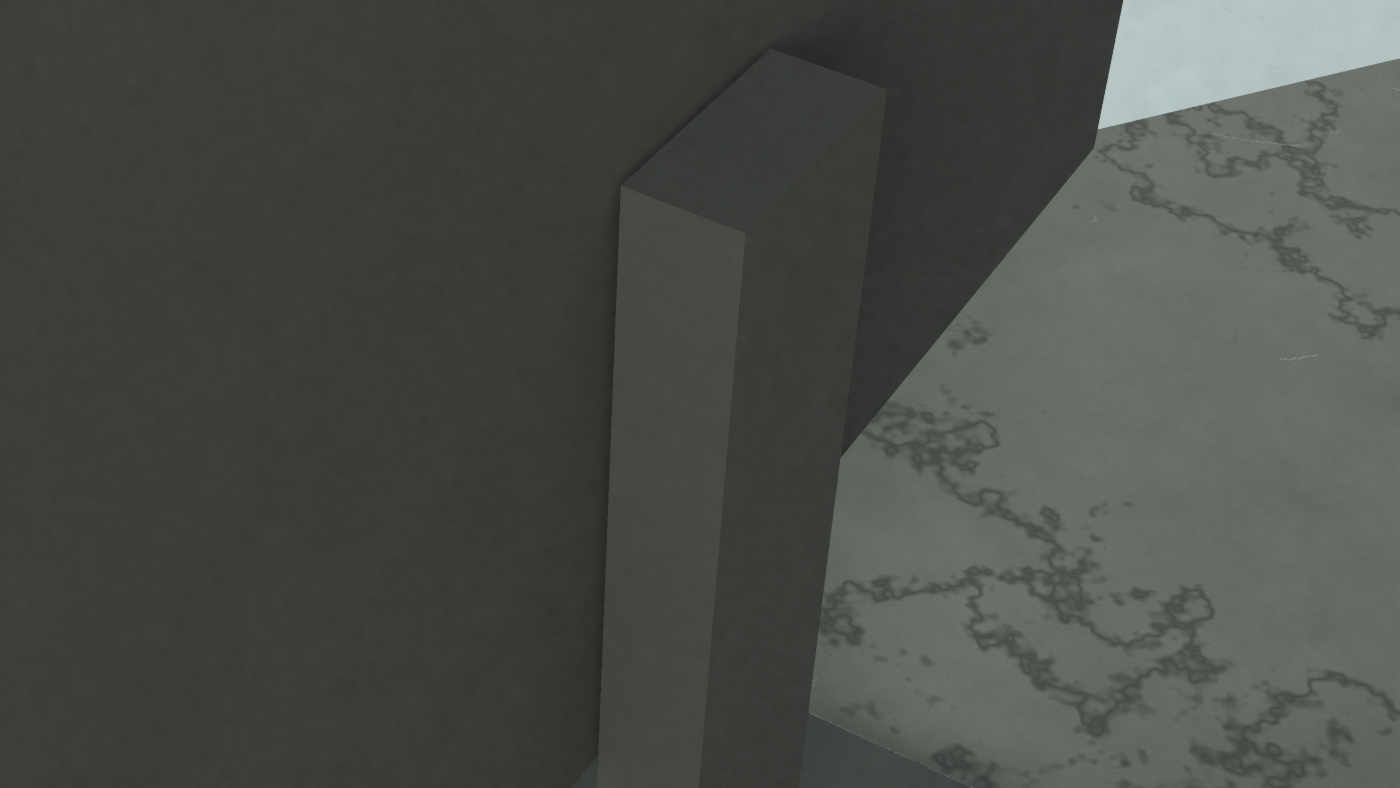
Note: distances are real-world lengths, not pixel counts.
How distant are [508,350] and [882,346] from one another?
206 mm

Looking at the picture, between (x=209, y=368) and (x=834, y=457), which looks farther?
(x=834, y=457)

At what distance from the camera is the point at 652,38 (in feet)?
1.294

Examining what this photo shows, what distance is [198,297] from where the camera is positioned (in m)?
0.301

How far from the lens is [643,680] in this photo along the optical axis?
0.476 meters

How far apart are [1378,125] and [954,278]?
40.4 centimetres

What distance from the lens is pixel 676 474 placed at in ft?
1.429

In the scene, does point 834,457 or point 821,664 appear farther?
point 821,664

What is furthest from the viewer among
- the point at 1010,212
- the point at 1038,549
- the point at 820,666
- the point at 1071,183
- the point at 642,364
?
the point at 1071,183

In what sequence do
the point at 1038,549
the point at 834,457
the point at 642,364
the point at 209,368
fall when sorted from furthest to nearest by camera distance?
the point at 1038,549 > the point at 834,457 > the point at 642,364 > the point at 209,368

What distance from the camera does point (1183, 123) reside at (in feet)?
3.090

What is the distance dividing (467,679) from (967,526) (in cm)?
35.0

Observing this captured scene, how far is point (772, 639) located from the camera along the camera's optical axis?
0.495m

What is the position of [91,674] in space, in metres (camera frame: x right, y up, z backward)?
(-0.083, -0.038, -0.312)

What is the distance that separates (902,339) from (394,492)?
0.805ft

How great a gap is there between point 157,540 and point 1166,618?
467 mm

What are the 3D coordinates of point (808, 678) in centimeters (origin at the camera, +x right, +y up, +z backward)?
(2.5, -6.6, -53.2)

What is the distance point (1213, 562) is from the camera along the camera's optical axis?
74.3 centimetres

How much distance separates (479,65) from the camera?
13.57 inches

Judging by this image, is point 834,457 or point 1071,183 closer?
point 834,457

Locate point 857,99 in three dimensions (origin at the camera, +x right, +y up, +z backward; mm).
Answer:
(29, 55, -427)

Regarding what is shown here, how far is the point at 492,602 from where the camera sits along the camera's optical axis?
1.385 ft

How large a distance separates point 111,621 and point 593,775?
0.349 m
